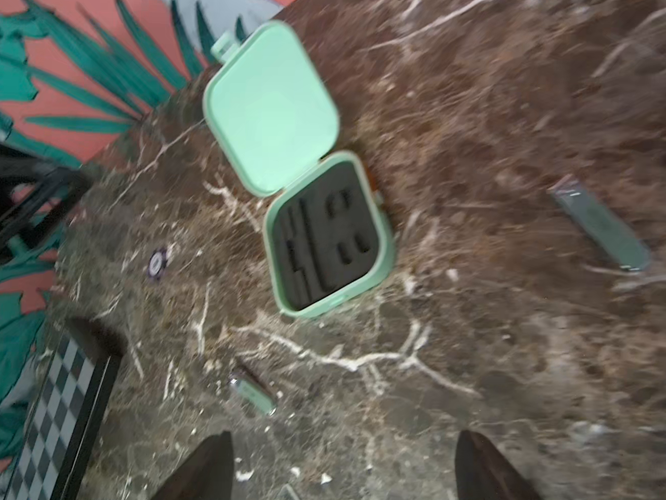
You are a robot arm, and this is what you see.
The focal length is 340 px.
1. Answer right or left: which side of the purple poker chip is the gripper on in the image?
Right
2. To bring the lid into line with the stationary gripper, toward which side of the picture should it be moved?
Right
3. With respect to the picture, does the purple poker chip head down or up to reach the lid?
Up
4. Is the lid supposed to come closer to the camera or go farther from the camera to get to the purple poker chip?
Farther
